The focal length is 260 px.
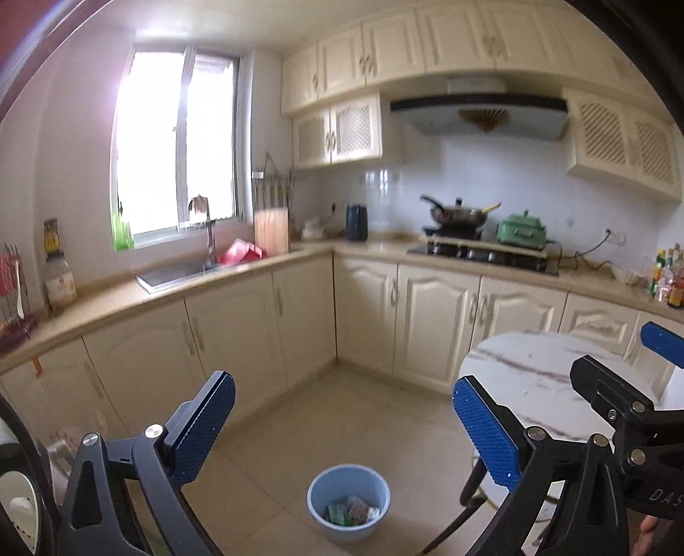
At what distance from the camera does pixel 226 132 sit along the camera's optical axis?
58.12 inches

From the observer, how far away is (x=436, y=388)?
1.370m

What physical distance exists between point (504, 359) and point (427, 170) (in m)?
1.537

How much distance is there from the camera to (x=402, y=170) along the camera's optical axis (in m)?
1.694

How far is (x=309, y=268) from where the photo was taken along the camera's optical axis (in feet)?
4.667

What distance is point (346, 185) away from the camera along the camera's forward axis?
1.997 meters

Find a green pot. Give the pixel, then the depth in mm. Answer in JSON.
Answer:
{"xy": [524, 227], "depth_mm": 995}

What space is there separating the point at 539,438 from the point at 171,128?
75.54 inches

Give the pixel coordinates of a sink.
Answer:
(180, 270)

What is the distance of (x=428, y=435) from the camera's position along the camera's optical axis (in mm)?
1060

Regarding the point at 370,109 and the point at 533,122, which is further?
the point at 370,109

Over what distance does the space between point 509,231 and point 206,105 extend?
6.423ft

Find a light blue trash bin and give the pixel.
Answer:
[349,501]

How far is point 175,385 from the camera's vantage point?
0.906 metres

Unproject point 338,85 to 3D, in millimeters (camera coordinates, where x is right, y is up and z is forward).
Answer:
(-32, 1374, 1356)

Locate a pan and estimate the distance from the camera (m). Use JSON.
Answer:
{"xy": [462, 214], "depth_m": 1.239}

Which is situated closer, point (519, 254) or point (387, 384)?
point (519, 254)

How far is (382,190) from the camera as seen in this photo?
6.001 feet

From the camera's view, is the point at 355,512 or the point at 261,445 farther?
the point at 261,445

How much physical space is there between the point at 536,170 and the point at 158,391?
2.185 meters

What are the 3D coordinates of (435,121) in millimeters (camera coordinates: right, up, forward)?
(525, 1009, 1244)
